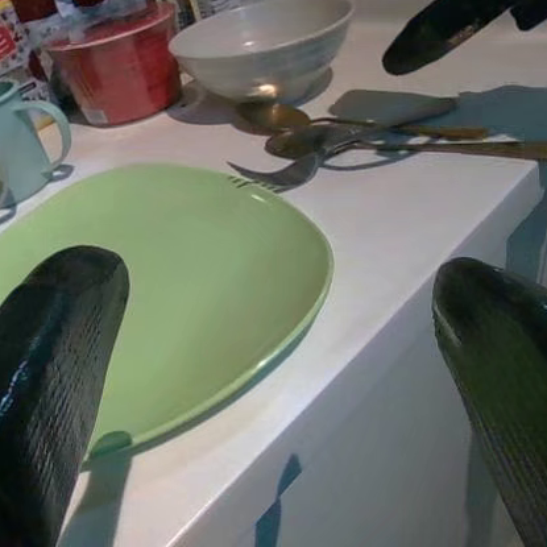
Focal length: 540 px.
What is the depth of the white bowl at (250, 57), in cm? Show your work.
Actual span ~ 12.4 cm
Edge pixels: (189, 73), (344, 34)
Apparent span = sqrt((344 - 189)**2 + (73 - 34)**2) = 160 px
Distance from the camera = focal length * actual span / apparent span = 540 * 12.4 / 160 = 41.9 cm
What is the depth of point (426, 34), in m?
0.295
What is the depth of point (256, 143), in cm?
40.9
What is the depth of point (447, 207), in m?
0.296
